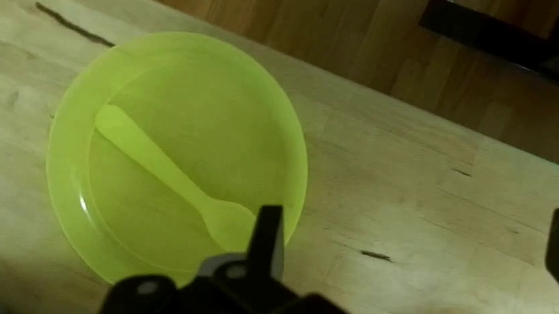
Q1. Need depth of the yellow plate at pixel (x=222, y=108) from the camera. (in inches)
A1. Approx. 13.9 inches

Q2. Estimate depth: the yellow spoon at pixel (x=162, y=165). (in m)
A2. Approx. 0.356 metres

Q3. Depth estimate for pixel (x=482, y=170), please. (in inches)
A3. Approx. 12.6 inches

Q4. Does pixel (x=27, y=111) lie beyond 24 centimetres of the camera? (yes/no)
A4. Yes

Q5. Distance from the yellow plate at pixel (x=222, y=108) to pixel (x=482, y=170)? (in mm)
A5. Approx. 183 millimetres

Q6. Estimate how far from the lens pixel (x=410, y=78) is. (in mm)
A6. Approx. 1199 millimetres

